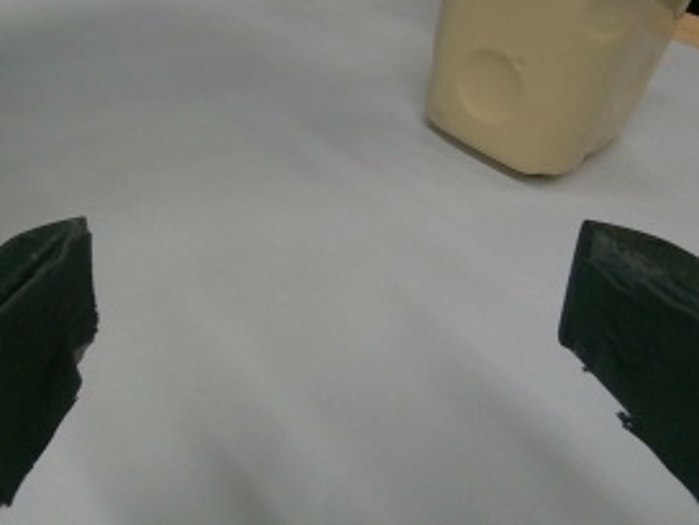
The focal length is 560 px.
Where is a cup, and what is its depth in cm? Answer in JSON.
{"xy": [559, 26], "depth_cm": 20.8}
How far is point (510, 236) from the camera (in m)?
0.237
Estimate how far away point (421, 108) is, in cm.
30.7
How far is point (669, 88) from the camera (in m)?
0.316
